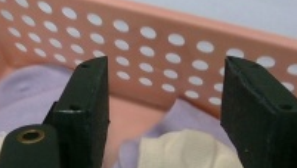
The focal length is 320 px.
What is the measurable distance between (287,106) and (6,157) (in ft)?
0.203

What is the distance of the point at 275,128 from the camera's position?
0.074m

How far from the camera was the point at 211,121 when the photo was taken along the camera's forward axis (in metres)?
0.198

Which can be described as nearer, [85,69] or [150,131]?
[85,69]

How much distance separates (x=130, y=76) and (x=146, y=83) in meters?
0.011

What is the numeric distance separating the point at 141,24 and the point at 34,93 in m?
0.090

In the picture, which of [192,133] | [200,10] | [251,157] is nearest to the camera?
[251,157]

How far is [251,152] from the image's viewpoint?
0.274 ft

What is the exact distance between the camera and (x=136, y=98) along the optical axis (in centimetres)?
22.0

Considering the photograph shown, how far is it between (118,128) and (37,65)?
0.071m

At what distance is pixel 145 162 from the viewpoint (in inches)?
6.64

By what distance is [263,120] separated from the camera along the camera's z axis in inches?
3.02

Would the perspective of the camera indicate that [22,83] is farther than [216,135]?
Yes

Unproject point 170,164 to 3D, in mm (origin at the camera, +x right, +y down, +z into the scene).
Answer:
(11, 41, 168)

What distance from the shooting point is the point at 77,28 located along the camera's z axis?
0.592 ft

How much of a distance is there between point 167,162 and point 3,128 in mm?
101

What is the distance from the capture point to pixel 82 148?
2.99 inches

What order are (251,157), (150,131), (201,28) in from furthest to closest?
(150,131) > (201,28) > (251,157)

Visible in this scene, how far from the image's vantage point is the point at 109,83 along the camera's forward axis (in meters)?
0.218

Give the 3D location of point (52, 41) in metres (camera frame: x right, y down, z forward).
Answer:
(-0.060, -0.027, 0.199)

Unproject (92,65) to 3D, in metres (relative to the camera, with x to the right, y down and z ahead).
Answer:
(-0.017, -0.006, 0.098)

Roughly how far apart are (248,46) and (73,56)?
110 millimetres

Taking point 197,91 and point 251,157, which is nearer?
point 251,157
